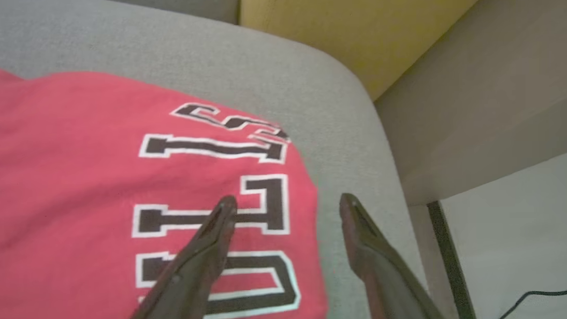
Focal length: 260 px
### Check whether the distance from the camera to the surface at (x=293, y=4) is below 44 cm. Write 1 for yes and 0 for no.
1

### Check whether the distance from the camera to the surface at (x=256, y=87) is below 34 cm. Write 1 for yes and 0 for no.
1

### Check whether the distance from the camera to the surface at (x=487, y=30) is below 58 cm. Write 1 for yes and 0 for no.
1

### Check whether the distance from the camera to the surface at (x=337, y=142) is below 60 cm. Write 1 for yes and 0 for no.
1

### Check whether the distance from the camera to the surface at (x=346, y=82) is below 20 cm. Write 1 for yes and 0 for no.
0

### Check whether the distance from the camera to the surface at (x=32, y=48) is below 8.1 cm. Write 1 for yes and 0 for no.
0

